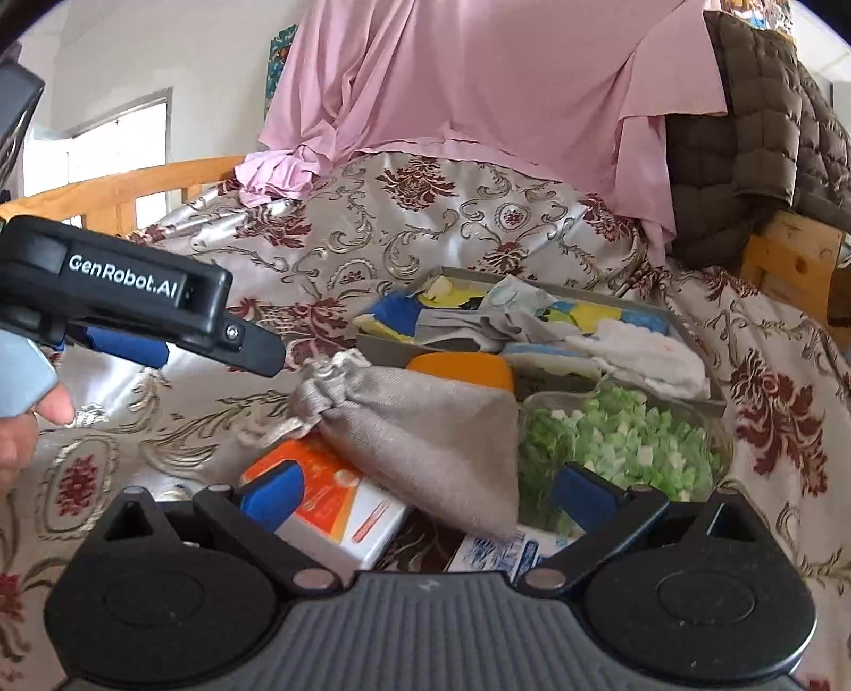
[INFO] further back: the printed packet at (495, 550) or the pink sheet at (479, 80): The pink sheet.
